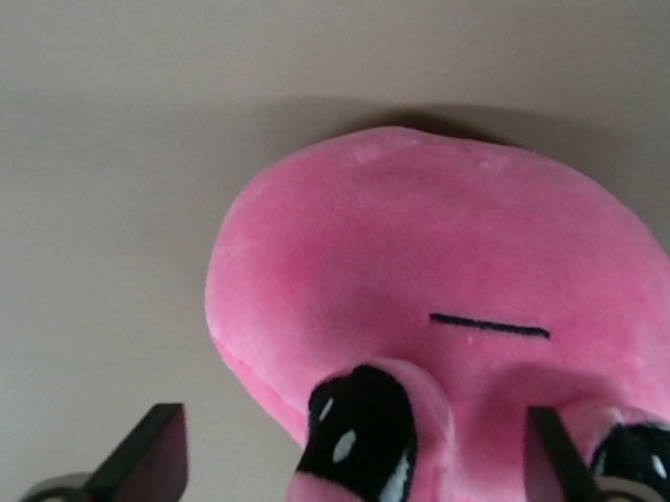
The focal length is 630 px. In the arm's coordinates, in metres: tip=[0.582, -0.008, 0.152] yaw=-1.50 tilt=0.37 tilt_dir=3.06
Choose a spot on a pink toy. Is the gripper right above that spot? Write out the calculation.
Pink toy: at (412, 284)
Where the gripper would land: (354, 446)
Gap right in the picture ≈ 0.015 m
Gap up in the picture ≈ 0.024 m
Picture right, in the arm's axes = (cos(yaw), sin(yaw)) = (cos(-1.50), sin(-1.50)) = (0.071, -0.997)
Picture up, in the arm's axes = (-sin(yaw), cos(yaw)) = (0.997, 0.071)
Move = gap right × picture right + gap up × picture up = 0.015 × (0.071, -0.997) + 0.024 × (0.997, 0.071) = (0.025, -0.013) m
Target = tip + move = (0.582, -0.008) + (0.025, -0.013) = (0.607, -0.021) m
Distance to move = √(0.025² + (-0.013)²) = 0.028 m
Lined up (within 0.02 m)? 0.028 ≥ 0.02, so no
